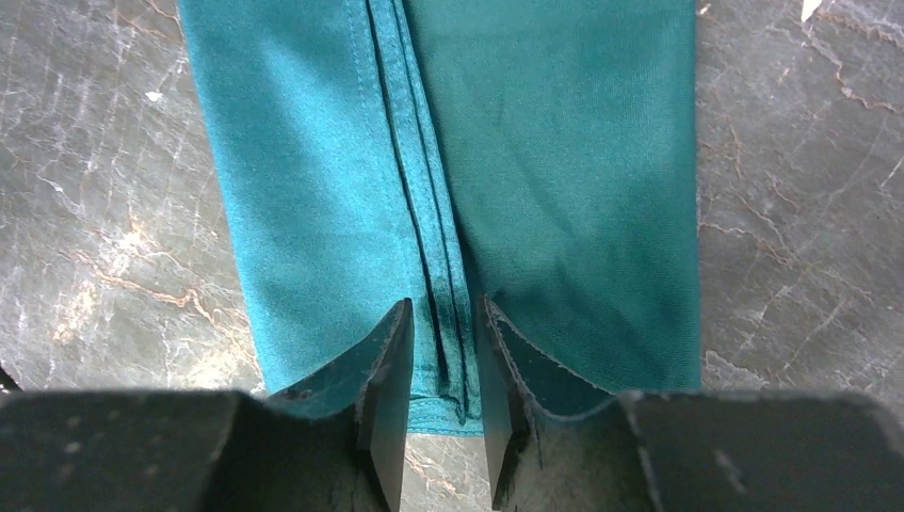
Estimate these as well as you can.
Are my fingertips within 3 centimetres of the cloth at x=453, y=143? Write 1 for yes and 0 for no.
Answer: 0
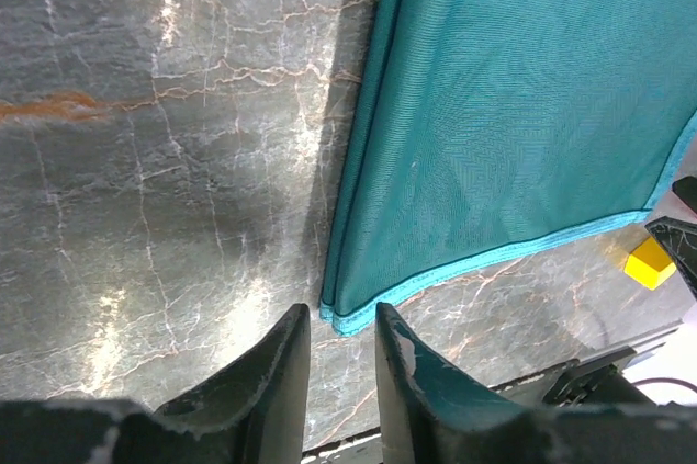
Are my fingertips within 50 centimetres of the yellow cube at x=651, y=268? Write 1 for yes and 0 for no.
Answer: 1
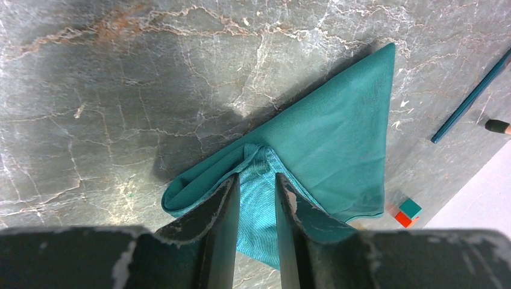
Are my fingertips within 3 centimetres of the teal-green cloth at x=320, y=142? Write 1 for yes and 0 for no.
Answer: 0
